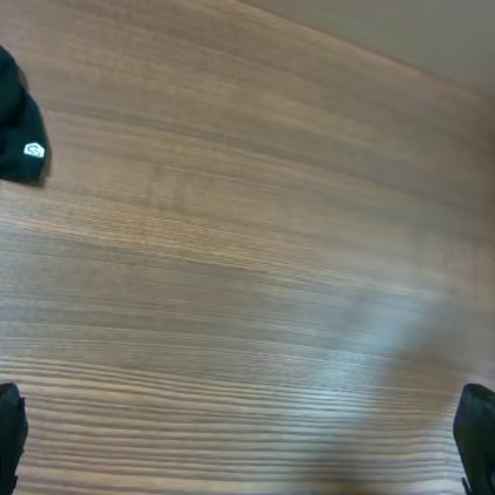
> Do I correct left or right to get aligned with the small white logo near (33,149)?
Left, that's it.
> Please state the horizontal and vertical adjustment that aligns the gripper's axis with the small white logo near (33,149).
The gripper should go 21.1 centimetres left and 3.4 centimetres down.
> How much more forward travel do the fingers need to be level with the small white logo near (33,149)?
37.0 centimetres forward.
